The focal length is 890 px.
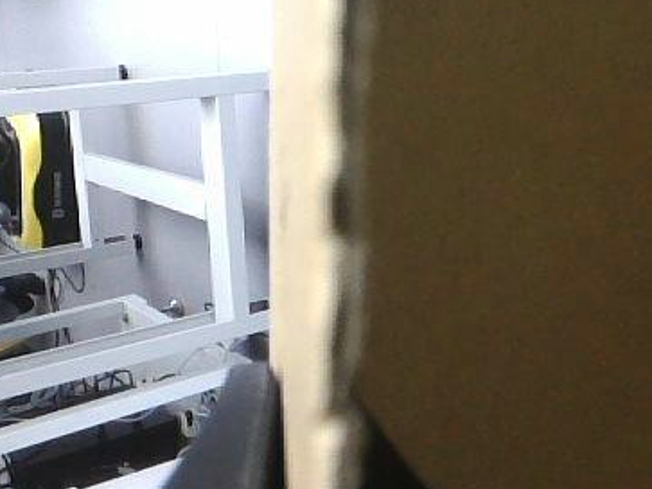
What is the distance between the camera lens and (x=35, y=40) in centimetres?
389.1

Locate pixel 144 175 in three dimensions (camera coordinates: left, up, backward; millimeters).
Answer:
(599, 229, -2898)

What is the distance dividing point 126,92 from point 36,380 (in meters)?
0.74

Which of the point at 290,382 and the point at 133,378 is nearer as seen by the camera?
the point at 290,382

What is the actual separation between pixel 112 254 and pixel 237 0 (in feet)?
4.43

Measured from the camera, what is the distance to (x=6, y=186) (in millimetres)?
3618

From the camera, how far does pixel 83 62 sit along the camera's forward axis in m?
3.43

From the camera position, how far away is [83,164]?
334.8 cm

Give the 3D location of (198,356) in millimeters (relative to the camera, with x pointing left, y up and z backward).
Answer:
(365, -320, -2545)

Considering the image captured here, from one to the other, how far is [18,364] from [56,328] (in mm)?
915

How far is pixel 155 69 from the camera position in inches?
113.72

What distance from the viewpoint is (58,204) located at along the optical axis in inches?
139.38

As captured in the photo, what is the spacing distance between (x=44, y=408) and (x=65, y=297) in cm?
157.7

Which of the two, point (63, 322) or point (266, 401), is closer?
point (266, 401)

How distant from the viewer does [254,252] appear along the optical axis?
256.1 cm

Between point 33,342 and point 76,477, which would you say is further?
point 33,342

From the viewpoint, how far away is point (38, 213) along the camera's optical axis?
3.53m

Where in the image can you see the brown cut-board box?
(577, 166)
